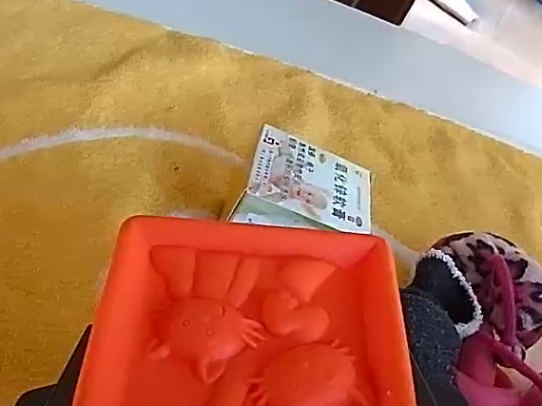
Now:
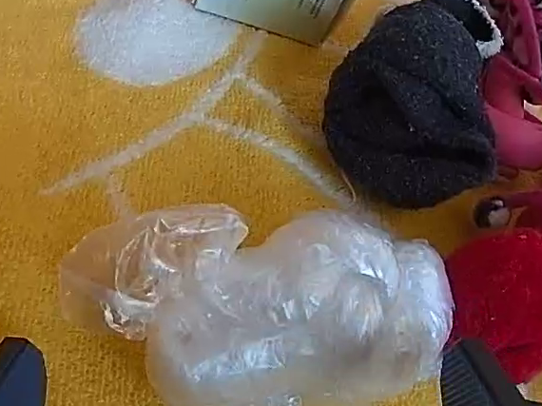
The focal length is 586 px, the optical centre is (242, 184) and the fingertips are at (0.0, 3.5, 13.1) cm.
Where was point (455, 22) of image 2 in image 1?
[441, 313]
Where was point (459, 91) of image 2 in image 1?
[437, 383]
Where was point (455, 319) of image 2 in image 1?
out of view
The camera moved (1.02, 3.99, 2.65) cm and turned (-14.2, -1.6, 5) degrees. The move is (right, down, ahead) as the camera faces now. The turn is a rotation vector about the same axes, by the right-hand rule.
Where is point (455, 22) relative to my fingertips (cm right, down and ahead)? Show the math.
Match in image 1: (441, 313)
Lens distortion: too large to triangulate
Estimated depth ≈ 16.7 cm
Right of the camera ≈ 6.6 cm
Down from the camera ≈ -5.0 cm
Offset = (right, down, depth) − fingertips = (6.6, -5.0, 16.7) − (0.0, 3.5, 13.1) = (6.6, -8.5, 3.6) cm
Is that point where the fingertips would close? no
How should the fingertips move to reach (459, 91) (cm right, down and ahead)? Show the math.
Match in image 1: (437, 383)
Lens distortion: too large to triangulate
Estimated depth ≈ 15.4 cm
Right of the camera ≈ 6.0 cm
Down from the camera ≈ -2.6 cm
Offset = (right, down, depth) − fingertips = (6.0, -2.6, 15.4) − (0.0, 3.5, 13.1) = (6.0, -6.1, 2.3) cm
Is that point where the fingertips would close? no
